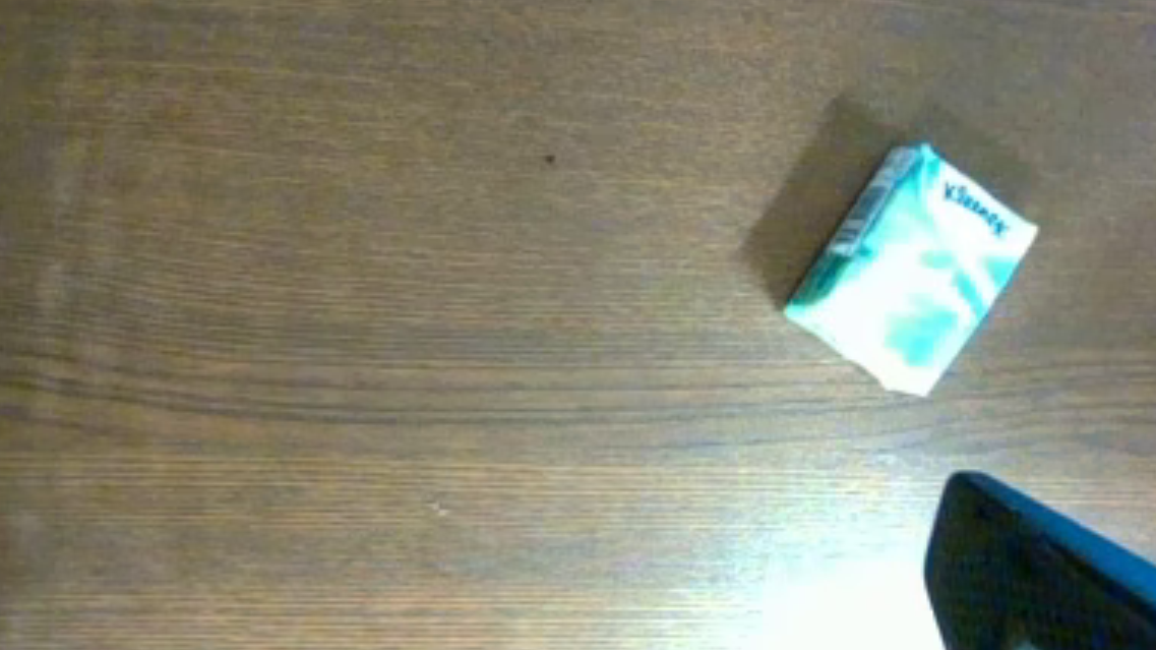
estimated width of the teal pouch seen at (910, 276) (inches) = 2.2
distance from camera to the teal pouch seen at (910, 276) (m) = 0.341
